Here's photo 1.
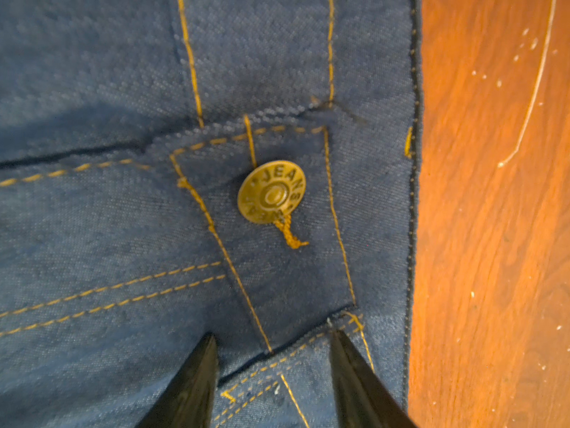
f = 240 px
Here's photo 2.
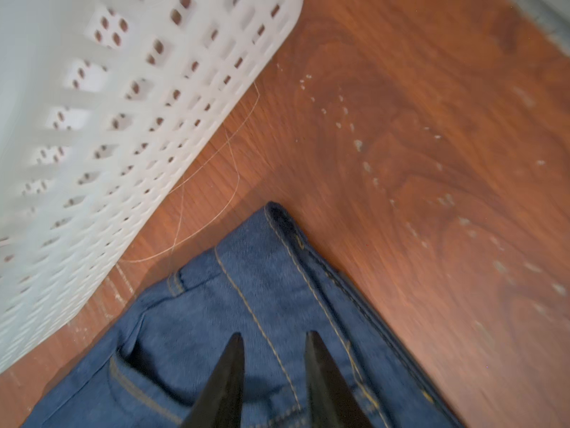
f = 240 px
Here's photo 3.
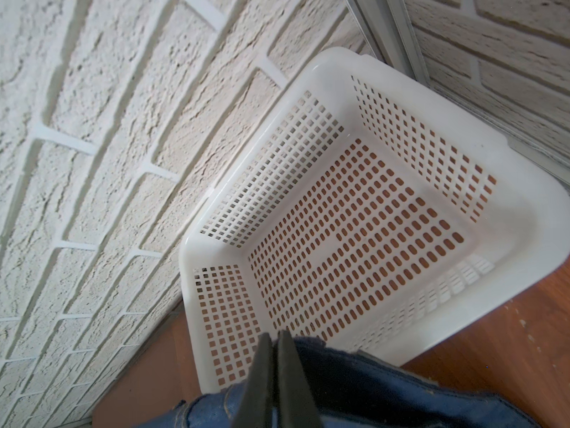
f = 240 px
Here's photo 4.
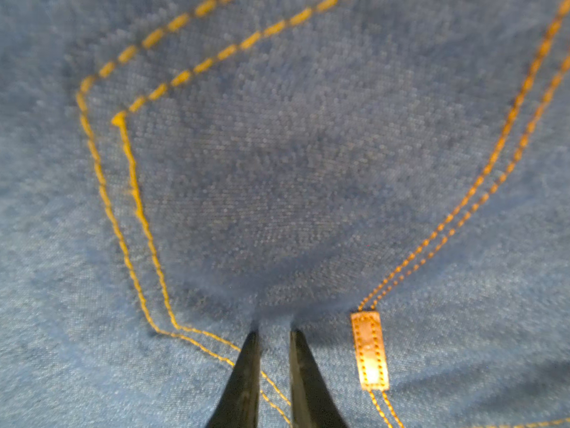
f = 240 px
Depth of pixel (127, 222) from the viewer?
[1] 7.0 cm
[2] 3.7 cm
[1] 7.0 cm
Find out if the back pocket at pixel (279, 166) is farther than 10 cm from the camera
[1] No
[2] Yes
[1] No
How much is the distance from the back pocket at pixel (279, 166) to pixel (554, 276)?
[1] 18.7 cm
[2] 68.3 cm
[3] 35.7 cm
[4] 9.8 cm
[4] 9.8 cm
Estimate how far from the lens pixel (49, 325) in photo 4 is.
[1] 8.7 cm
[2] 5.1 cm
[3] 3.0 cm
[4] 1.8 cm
[1] 8.7 cm
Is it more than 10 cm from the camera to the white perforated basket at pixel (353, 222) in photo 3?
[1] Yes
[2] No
[1] Yes
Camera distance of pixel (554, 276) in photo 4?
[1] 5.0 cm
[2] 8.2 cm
[2] 8.2 cm
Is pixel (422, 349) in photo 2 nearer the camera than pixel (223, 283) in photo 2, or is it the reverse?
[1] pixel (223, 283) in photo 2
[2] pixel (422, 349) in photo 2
[2] pixel (422, 349) in photo 2
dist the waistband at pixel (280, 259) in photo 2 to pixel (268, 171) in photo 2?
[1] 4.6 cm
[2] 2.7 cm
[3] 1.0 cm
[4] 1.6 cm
[1] 4.6 cm
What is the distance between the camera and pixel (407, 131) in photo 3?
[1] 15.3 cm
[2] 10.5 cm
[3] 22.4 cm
[3] 22.4 cm
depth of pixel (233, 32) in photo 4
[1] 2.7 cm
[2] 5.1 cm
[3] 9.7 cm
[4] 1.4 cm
[2] 5.1 cm
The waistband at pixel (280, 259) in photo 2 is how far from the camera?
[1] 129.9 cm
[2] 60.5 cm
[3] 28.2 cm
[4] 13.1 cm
[4] 13.1 cm
